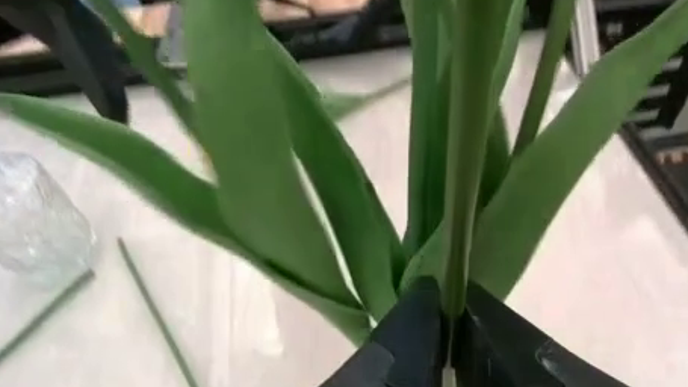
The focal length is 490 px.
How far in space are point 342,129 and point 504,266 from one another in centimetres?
39.3

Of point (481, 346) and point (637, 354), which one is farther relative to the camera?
point (637, 354)

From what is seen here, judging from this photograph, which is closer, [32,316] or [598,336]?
[598,336]

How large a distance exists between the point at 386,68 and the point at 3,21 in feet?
1.271

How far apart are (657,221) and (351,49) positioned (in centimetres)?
37.8

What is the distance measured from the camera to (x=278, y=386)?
0.324m

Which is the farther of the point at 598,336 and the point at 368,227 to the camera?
the point at 598,336

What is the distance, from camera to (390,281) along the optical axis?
5.41 inches

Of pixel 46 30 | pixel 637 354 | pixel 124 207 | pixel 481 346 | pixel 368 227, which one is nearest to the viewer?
pixel 481 346

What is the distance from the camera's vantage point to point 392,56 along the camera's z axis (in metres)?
0.578

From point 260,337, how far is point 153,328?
8.0 centimetres

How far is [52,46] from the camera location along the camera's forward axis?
218 mm

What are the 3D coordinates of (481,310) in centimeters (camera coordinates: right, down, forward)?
(2.5, 2.1, 8.4)

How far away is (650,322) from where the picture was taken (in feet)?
1.042

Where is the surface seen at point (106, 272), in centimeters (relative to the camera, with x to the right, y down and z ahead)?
(-18.6, 6.3, 40.7)

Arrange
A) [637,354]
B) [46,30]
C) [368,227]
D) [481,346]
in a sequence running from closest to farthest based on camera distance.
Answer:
[481,346] < [368,227] < [46,30] < [637,354]

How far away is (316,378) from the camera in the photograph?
1.065ft

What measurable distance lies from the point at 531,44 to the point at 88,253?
19.92 inches

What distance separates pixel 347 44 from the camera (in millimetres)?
585

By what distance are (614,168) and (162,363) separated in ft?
1.325

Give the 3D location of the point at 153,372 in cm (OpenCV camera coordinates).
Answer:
(-12.8, 12.2, 34.3)

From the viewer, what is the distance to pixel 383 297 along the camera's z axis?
0.138m

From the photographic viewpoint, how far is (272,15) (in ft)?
2.019
